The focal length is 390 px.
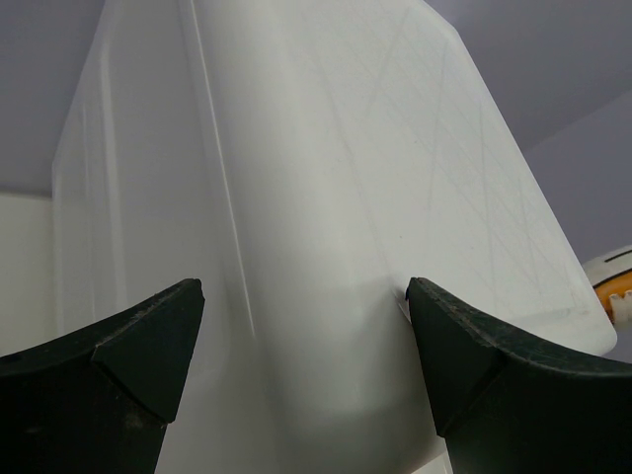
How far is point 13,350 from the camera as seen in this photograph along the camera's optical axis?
43.1 centimetres

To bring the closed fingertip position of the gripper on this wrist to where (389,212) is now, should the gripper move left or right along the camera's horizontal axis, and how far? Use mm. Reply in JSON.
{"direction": "right", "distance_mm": 38}

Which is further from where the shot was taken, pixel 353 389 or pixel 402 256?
pixel 402 256

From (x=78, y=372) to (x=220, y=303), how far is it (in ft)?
0.279

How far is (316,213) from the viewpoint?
147 millimetres

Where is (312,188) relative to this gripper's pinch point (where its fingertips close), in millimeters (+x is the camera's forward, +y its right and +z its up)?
(2, 3, 38)

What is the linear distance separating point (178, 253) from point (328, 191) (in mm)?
87

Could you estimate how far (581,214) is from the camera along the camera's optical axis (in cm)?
70.0

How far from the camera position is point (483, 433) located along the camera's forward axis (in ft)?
0.274

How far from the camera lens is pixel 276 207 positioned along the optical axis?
0.482 ft

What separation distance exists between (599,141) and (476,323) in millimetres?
771

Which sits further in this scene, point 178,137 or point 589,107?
point 589,107

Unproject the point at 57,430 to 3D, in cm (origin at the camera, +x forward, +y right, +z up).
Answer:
(6.9, -4.7, -3.4)

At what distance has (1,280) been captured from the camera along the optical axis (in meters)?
0.451

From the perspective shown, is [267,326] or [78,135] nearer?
[267,326]

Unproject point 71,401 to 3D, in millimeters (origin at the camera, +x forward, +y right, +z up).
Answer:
(72, -47, -30)

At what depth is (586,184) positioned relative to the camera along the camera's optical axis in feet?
2.278

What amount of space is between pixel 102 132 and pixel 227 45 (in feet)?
0.576

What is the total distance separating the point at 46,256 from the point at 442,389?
0.542 meters

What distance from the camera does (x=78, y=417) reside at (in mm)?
74

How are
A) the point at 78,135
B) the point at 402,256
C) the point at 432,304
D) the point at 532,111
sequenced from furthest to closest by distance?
1. the point at 532,111
2. the point at 78,135
3. the point at 402,256
4. the point at 432,304

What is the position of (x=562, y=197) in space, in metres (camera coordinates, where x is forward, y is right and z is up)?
(0.725, 0.461, 0.086)

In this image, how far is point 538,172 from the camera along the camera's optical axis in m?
0.758

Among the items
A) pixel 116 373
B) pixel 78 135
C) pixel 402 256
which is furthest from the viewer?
pixel 78 135

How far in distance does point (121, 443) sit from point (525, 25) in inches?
23.75

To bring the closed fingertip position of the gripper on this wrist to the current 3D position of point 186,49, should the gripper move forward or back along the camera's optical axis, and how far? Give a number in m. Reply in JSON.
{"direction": "forward", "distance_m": 0.055}

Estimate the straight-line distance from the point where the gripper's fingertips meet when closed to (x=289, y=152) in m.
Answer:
0.053
